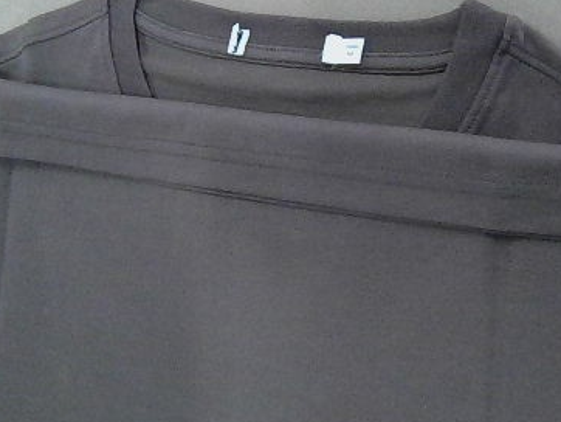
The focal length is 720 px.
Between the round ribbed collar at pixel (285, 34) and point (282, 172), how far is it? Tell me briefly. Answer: roughly 0.065 meters
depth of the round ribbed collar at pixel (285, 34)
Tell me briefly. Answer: Roughly 0.334 meters.
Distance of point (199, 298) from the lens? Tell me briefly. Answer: Estimated at 0.352 meters.
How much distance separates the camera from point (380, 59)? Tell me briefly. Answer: Close to 0.315 meters.
